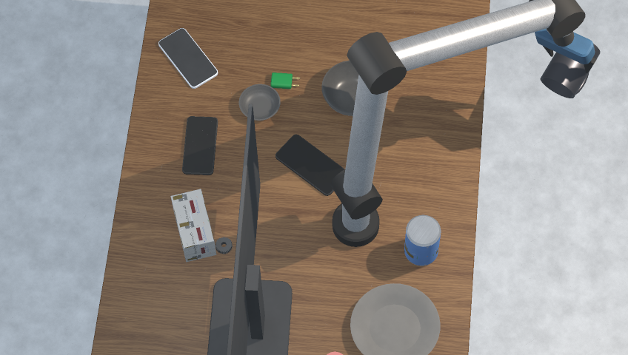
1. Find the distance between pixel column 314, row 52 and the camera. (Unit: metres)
3.94 meters
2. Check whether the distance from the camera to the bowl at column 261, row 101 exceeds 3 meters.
yes
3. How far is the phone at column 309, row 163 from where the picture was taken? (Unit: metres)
3.80 meters
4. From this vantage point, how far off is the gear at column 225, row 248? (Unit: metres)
3.71 meters
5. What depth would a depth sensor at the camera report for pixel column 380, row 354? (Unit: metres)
3.60 meters
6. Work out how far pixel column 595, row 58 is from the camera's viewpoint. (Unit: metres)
3.61 meters
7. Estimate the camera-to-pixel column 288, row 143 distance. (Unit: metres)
3.83 meters
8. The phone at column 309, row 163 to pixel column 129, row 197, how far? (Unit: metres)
0.40 meters
